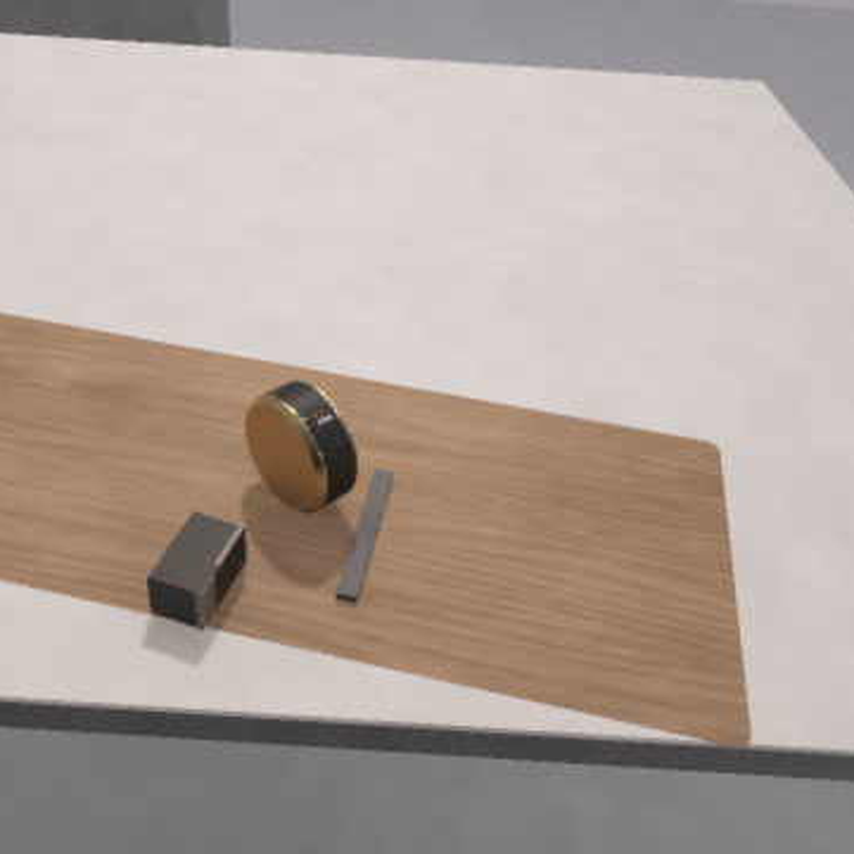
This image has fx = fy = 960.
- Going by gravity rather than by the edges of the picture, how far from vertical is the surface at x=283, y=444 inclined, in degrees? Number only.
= 0
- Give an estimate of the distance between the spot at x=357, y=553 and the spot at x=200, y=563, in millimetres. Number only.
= 106
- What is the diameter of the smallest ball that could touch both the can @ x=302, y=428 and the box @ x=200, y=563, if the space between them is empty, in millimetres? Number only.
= 49
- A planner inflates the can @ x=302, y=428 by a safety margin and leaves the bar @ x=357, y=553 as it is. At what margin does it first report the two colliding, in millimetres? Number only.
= 15
